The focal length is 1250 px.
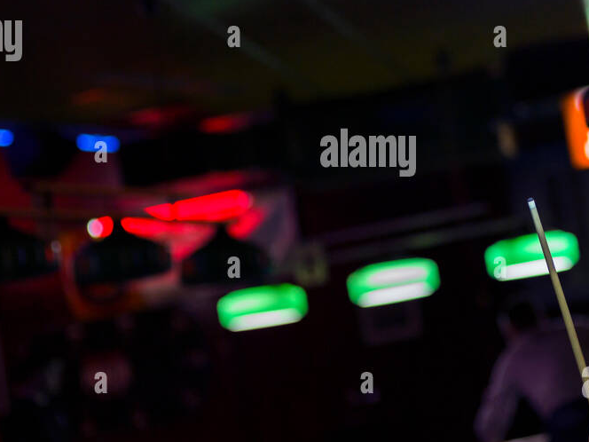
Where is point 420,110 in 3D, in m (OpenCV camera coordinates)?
(0.97, -0.85, 9.58)

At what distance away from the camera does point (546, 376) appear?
743cm

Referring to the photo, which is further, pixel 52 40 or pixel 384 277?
pixel 384 277

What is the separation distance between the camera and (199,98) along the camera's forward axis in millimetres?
9424

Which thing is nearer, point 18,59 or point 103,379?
point 18,59

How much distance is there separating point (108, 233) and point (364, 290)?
3.70 m

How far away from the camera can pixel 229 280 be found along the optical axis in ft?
23.3

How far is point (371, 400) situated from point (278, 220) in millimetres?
1864

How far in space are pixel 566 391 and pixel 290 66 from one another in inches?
116

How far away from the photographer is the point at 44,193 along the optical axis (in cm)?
755

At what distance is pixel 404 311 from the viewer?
11325mm

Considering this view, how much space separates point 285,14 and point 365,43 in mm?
1086

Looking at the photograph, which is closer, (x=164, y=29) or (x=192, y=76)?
(x=164, y=29)

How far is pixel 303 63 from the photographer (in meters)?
8.57

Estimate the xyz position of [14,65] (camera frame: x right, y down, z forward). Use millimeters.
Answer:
(-1675, -935, 7605)

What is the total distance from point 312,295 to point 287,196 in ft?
3.41

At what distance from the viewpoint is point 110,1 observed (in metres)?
6.55

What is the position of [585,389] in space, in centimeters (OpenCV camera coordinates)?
(70, 41, 299)

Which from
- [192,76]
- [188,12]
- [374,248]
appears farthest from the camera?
[374,248]

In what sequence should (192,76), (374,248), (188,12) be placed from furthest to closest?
1. (374,248)
2. (192,76)
3. (188,12)

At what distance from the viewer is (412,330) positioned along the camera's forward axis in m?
11.3

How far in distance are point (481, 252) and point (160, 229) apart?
9.40 ft

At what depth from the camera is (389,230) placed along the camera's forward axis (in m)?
11.1
